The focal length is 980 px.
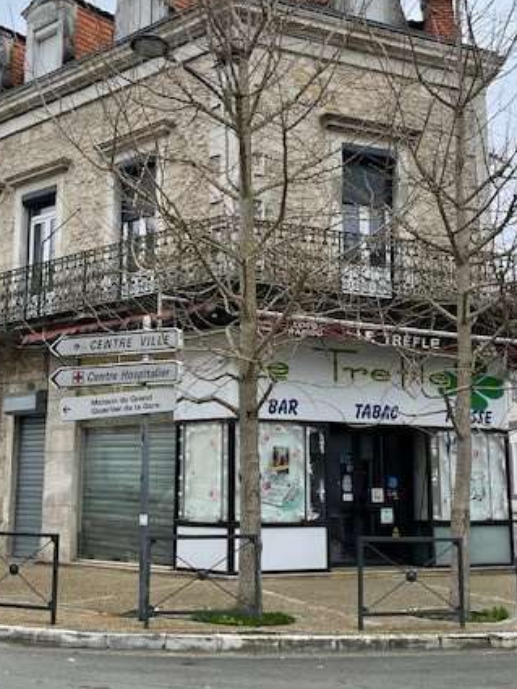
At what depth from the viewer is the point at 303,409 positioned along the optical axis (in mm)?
15735

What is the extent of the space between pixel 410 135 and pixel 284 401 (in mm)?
4743

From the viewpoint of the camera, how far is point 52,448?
703 inches

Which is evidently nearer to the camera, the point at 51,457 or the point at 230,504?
the point at 230,504

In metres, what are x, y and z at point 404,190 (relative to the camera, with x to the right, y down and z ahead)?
(2.38, -2.51, 15.99)

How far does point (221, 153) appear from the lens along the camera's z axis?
15.8 metres

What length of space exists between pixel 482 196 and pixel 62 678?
9936 mm

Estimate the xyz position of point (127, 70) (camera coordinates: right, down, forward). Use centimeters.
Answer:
(-231, -482, 1705)

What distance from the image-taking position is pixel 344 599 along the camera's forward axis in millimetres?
12982

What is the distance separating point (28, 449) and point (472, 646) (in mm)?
10855

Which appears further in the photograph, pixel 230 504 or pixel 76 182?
pixel 76 182

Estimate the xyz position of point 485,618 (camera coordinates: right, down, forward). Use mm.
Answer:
(2584, 3116, 11456)

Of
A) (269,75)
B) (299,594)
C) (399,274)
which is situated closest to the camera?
(269,75)

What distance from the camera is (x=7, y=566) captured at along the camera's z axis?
13.2 metres

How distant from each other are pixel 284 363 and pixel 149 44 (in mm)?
5351

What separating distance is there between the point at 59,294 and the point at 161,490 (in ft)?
13.1

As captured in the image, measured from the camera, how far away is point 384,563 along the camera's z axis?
17.0 meters

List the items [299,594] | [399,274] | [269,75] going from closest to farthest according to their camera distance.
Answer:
[269,75], [299,594], [399,274]

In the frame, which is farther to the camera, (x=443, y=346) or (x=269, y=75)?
(x=443, y=346)

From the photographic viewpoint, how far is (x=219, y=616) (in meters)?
10.8

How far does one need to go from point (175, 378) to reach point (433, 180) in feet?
12.4

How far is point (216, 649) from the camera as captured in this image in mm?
9826

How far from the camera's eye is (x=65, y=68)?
721 inches
